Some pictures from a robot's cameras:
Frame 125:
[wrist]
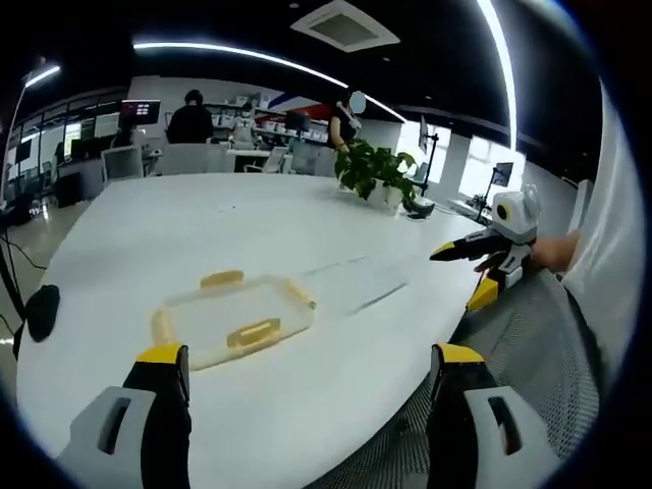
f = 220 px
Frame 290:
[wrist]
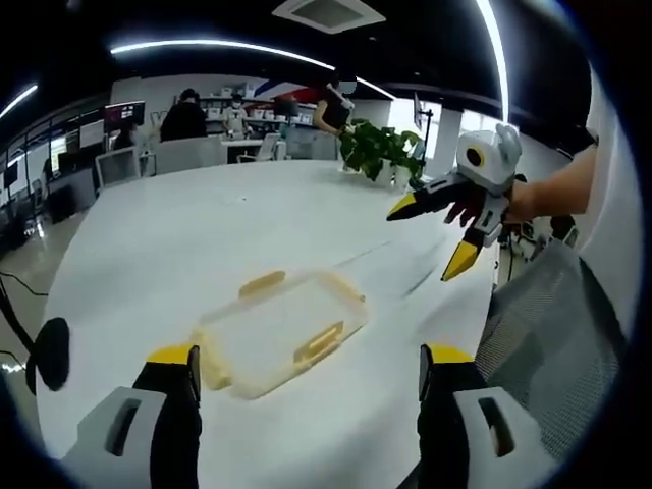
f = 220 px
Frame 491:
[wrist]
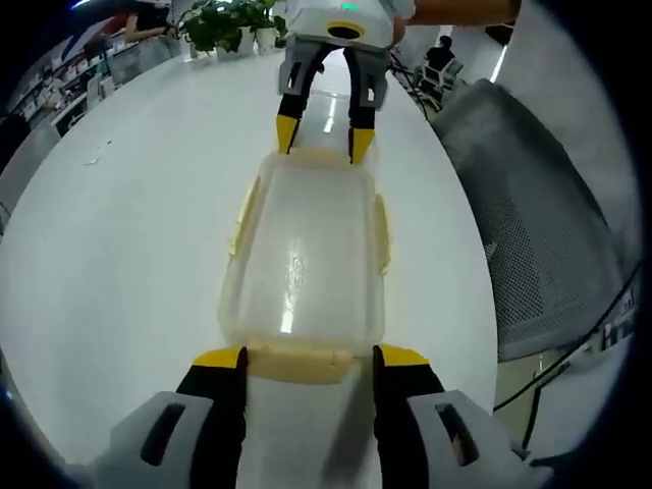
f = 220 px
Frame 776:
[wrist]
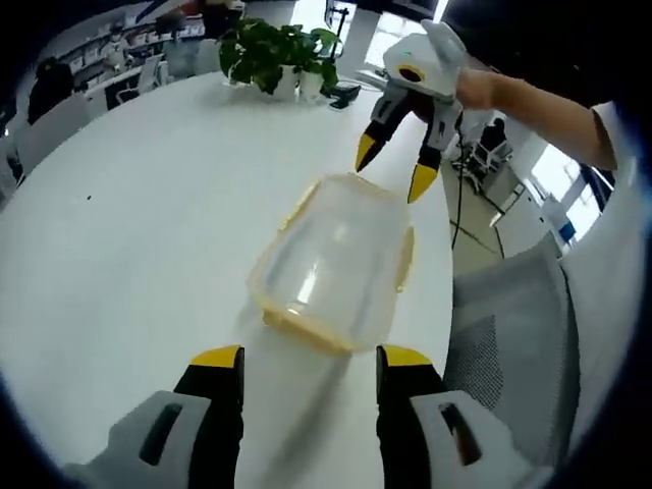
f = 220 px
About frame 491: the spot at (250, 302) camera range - 0.138 m
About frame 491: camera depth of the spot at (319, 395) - 0.113 m
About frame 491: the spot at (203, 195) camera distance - 0.177 m
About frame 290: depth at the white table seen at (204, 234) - 0.367 m
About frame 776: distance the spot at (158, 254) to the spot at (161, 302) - 0.060 m
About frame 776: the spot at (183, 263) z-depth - 0.201 m
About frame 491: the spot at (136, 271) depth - 0.132 m
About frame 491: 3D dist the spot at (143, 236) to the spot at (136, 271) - 0.034 m
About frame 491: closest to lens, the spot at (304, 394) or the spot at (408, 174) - The spot at (304, 394)
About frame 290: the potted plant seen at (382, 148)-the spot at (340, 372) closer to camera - The spot at (340, 372)
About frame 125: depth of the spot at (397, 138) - 5.326 m
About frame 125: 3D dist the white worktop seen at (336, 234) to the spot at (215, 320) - 0.377 m
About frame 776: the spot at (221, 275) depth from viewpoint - 0.207 m
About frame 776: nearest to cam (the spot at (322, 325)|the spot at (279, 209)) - The spot at (322, 325)
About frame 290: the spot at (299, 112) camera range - 3.896 m
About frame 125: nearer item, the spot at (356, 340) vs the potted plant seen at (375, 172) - The spot at (356, 340)
